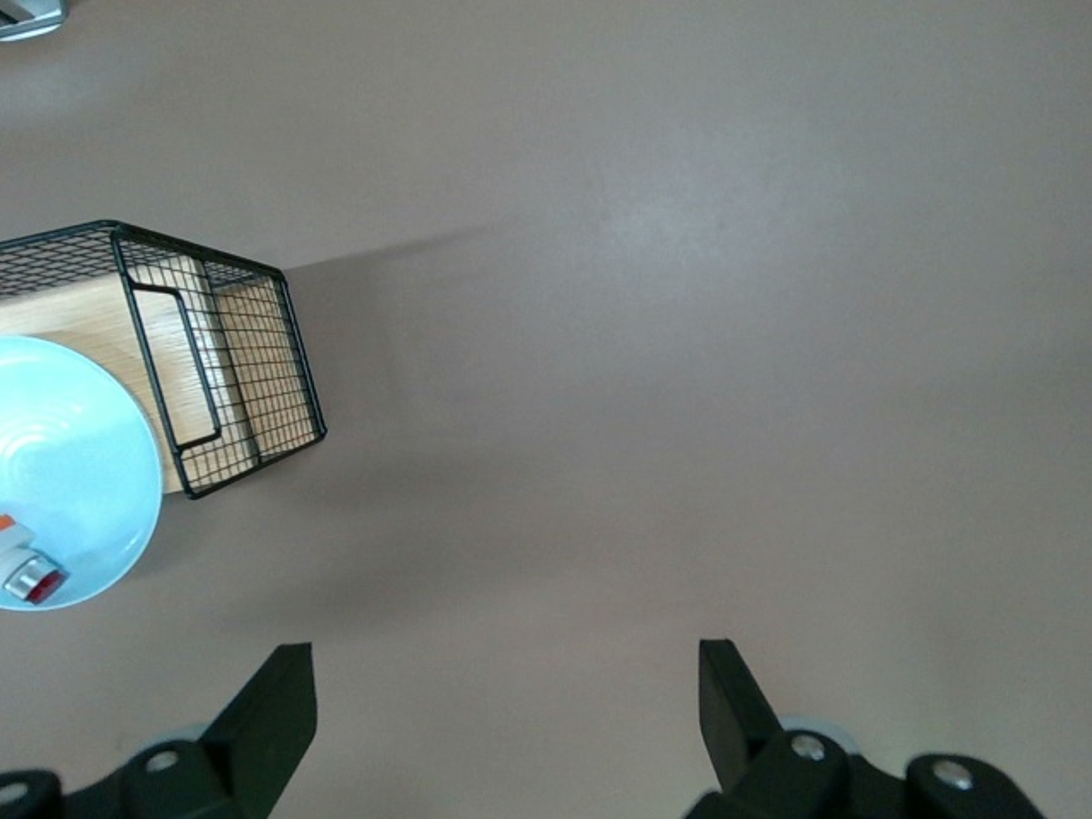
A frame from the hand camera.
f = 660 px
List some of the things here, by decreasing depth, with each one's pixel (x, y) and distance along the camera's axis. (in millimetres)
- light blue bowl: [81, 466]; 448 mm
- black wire basket: [209, 343]; 437 mm

